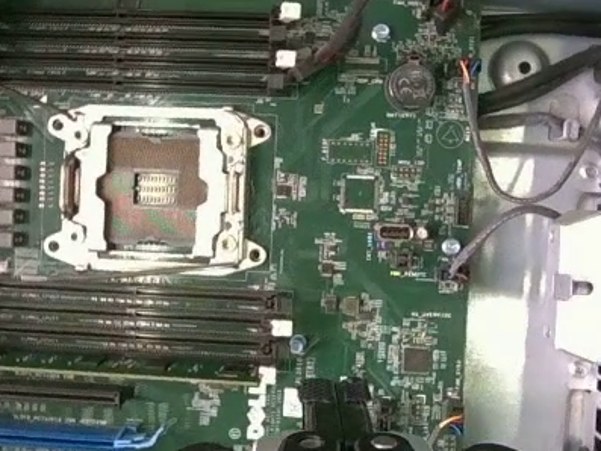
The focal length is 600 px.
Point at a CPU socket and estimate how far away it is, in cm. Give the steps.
Position in the image: (152, 176)
Opposite edges: (60, 186), (245, 192)
Size in pixels = √((245 - 60)² + (192 - 186)²) = 185 px
Real size ≈ 8.5 cm
Depth = focal length × real size / size in pixels = 600 × 8.5 / 185 = 27.6 cm
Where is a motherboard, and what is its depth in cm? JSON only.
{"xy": [105, 232], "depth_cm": 27.3}
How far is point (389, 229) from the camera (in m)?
0.259
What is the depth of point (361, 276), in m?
0.272
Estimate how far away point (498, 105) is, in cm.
27.8
